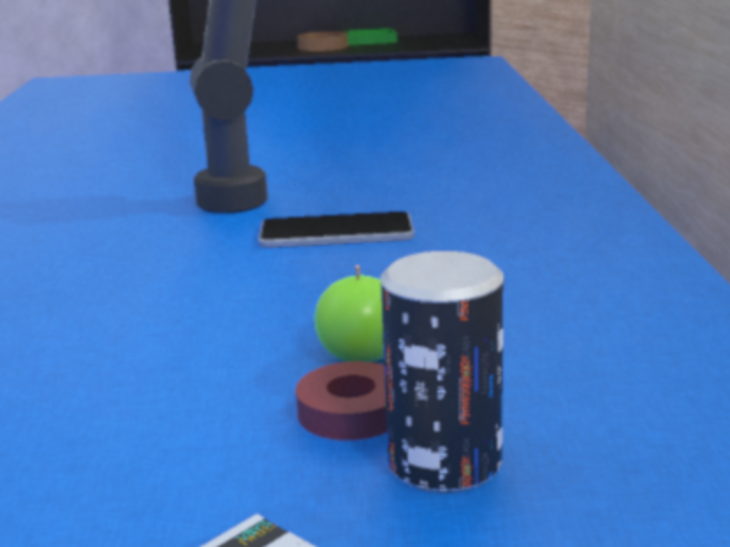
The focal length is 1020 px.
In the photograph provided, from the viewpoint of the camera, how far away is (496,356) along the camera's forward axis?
1.799 ft

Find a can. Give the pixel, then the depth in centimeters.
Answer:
(444, 370), 53.4 centimeters

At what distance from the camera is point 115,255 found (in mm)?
958

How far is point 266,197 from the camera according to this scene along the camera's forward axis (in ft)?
3.564

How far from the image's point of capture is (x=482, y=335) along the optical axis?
53.4 centimetres

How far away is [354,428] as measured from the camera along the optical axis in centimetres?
62.2

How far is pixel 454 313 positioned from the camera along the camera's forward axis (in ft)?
1.716

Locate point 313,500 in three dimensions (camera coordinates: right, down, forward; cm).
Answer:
(-2.8, 12.6, 56.6)

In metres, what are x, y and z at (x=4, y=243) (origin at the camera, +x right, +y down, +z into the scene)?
(-0.351, -0.029, 1.006)

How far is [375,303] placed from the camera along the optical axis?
0.695 meters

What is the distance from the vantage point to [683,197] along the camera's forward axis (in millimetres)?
1423

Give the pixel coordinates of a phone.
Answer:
(335, 229)
